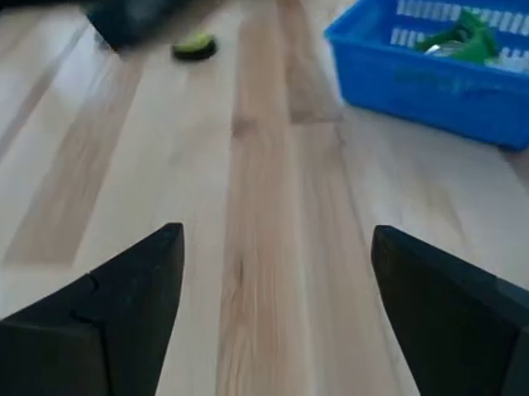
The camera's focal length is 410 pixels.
Q: Distance, please: fingertips to the blue bin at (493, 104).
A: 7.9 in
